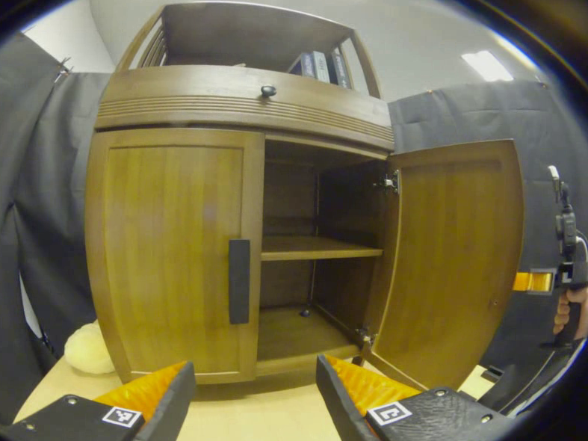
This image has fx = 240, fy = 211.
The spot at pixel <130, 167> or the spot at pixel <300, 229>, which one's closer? The spot at pixel <130, 167>
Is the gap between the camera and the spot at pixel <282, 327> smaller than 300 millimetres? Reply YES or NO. NO
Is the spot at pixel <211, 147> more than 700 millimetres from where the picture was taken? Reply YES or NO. NO
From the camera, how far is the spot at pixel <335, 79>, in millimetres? 601 millimetres
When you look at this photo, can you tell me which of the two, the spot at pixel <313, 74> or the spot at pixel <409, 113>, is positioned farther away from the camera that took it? The spot at pixel <409, 113>
